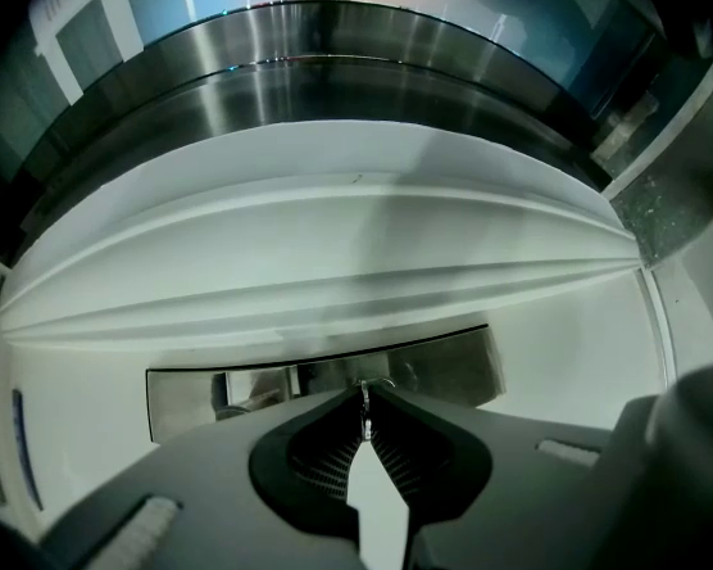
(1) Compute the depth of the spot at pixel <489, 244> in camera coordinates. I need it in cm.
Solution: 14.9cm
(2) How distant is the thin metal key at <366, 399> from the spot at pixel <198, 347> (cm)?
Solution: 14.7cm
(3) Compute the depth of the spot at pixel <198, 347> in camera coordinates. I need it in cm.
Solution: 13.4cm
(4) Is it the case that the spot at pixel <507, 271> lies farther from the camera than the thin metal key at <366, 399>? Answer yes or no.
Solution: yes
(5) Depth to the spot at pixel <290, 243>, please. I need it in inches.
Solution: 5.3in
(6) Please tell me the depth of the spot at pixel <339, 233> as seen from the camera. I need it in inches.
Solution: 5.4in
